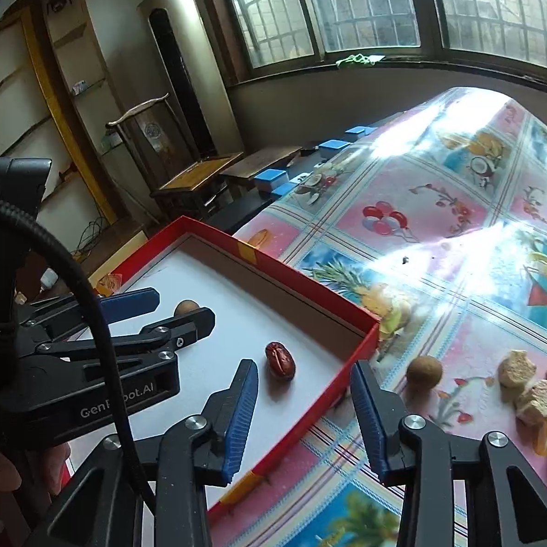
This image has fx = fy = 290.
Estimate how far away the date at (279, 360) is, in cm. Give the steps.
Actual size ≈ 2.9 cm
Edge pixels: (270, 342), (290, 381)
Apparent size = √((290 - 270)² + (381 - 342)²) = 44 px
Distance = focal length · actual size / apparent size = 290 · 2.9 / 44 = 19.1 cm
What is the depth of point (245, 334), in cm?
21.6
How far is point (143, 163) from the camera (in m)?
1.304
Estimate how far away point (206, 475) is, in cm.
6.3
